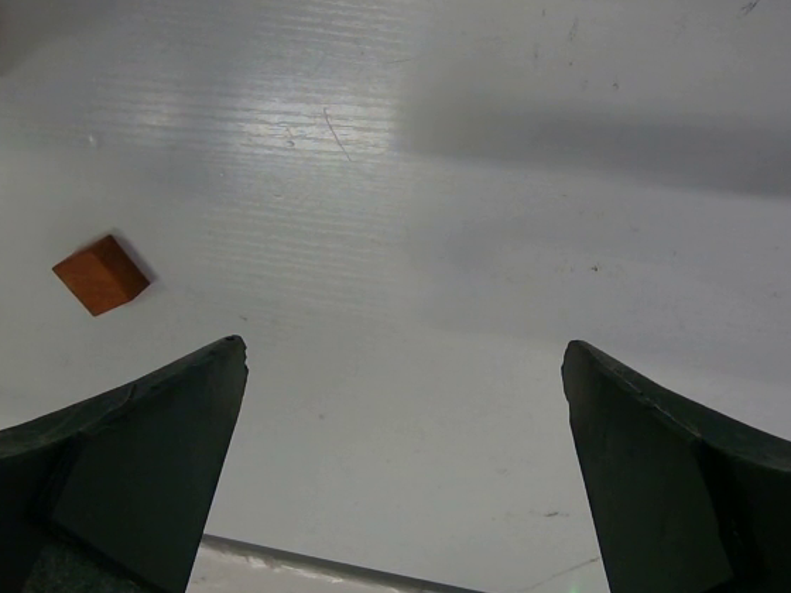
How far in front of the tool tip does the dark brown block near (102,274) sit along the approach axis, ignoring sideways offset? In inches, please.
3.2
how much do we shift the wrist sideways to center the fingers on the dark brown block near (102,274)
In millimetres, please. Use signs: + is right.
-142
